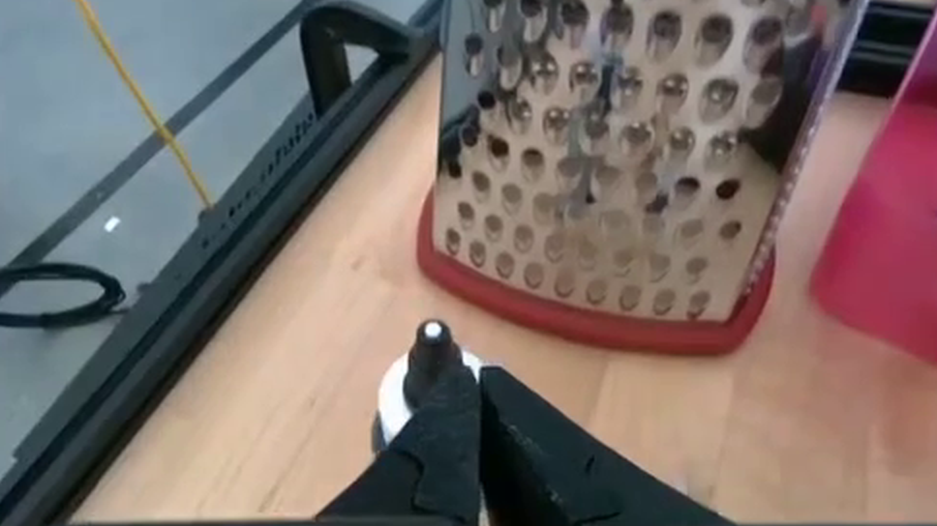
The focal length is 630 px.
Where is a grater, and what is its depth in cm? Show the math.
Location: (641, 118)
Opposite edges: (440, 101), (807, 142)
Span in the image = sqrt((807 - 440)**2 + (142 - 101)**2) = 369 px
Real span ~ 11.7 cm
Distance = focal length * real span / span in the image = 630 * 11.7 / 369 = 20.0 cm
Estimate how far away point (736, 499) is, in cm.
21.3
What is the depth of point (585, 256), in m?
0.236
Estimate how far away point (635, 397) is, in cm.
24.1
